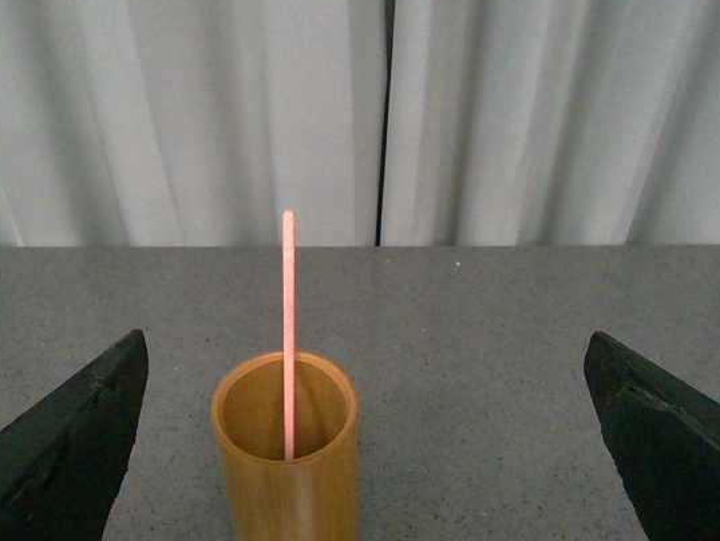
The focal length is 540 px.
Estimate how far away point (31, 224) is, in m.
0.677
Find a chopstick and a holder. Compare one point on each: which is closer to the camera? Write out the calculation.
Chopstick: at (288, 314), depth ≈ 31.3 cm
Holder: at (285, 473), depth ≈ 25.7 cm
Depths: 25.7 < 31.3
Answer: holder
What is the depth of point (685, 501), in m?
0.076
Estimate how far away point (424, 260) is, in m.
0.645
